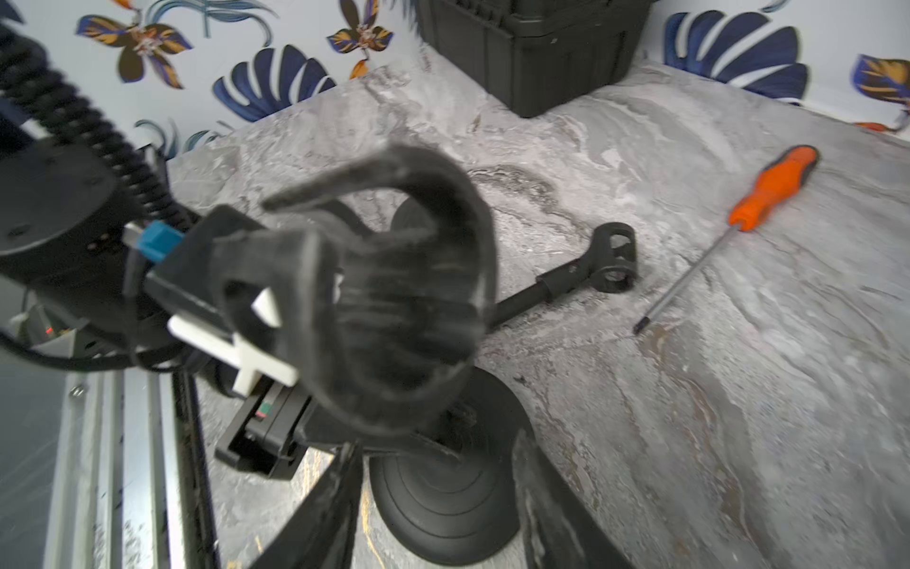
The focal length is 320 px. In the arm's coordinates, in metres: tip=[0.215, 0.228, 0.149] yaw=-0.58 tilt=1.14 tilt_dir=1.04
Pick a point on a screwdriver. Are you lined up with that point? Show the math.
Screwdriver: pixel (782, 178)
Going straight down, the gripper lands at: (463, 507)
Error right in the image ≈ 0.301 m
Error up in the image ≈ 0.231 m
Image right, in the arm's axes = (cos(yaw), sin(yaw)) = (cos(-0.58), sin(-0.58)) = (0.836, -0.548)
Image up, in the arm's axes = (-sin(yaw), cos(yaw)) = (0.548, 0.836)
Move = error right * image right + error up * image up = 0.301 * (0.836, -0.548) + 0.231 * (0.548, 0.836) = (0.378, 0.028) m
New position = tip + move = (0.215, 0.228) + (0.378, 0.028) = (0.593, 0.256) m
Length of the move = sqrt(0.378^2 + 0.028^2) = 0.379 m
Lined up (within 0.02 m)? 0.379 >= 0.02, so no
